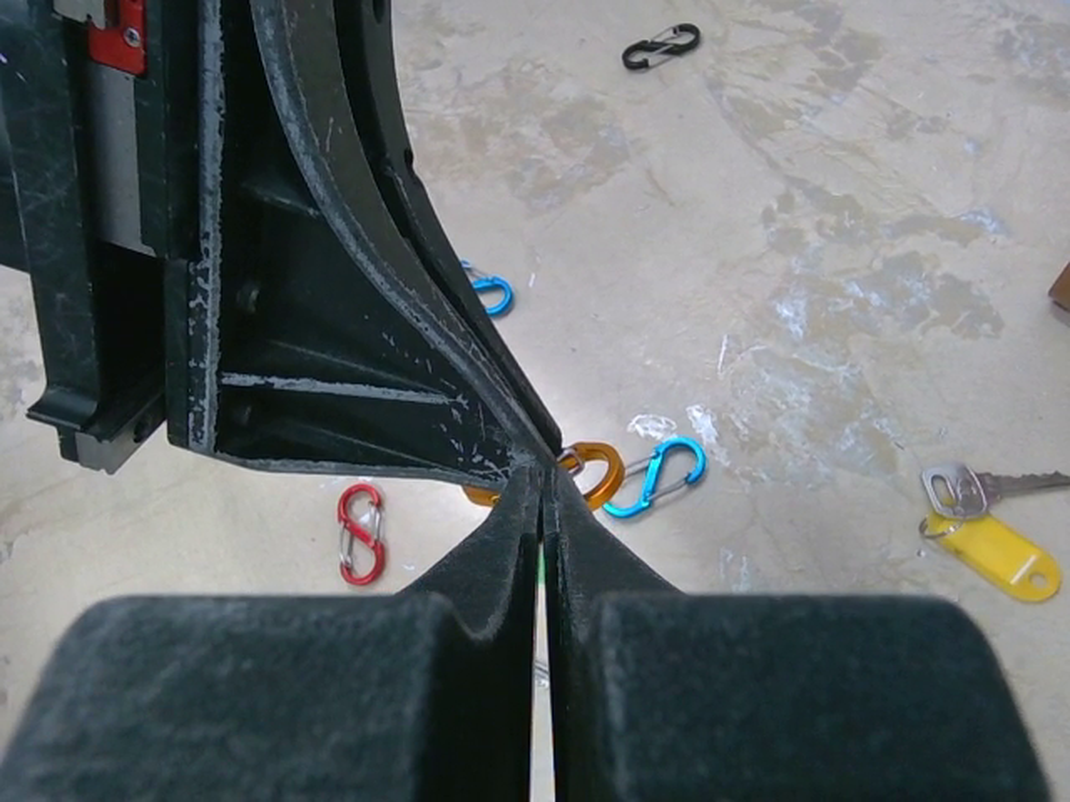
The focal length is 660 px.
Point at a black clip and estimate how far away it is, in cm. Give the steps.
Pixel: (677, 40)
Edges: (624, 63), (699, 31)
Size in pixels = sqrt((699 - 624)^2 + (63 - 31)^2) = 82 px
Physical size ≈ 5.3 cm
Distance from the camera = focal length * physical size / size in pixels = 660 * 5.3 / 82 = 42.7 cm
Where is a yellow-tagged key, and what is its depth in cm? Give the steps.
Pixel: (987, 543)
Edges: (979, 572), (1009, 528)
Size in pixels = sqrt((1009 - 979)^2 + (572 - 528)^2) = 53 px
Physical size ≈ 2.2 cm
Distance from the camera = focal length * physical size / size in pixels = 660 * 2.2 / 53 = 27.4 cm
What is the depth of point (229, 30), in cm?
9.5
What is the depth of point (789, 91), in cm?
38.0
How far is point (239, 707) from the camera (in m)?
0.031
